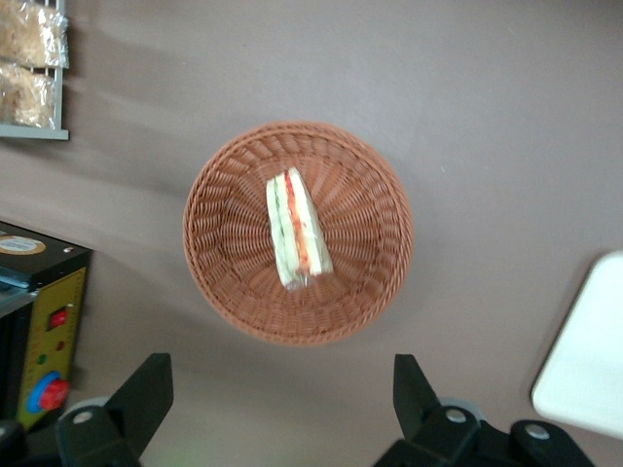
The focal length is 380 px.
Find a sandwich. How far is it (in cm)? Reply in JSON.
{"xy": [297, 233], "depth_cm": 43.0}
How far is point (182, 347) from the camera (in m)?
0.585
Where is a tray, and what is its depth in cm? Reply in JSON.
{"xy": [584, 361], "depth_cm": 55.3}
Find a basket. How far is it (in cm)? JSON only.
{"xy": [235, 293], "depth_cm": 52.8}
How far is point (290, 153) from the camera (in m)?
0.493
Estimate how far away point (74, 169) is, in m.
0.528
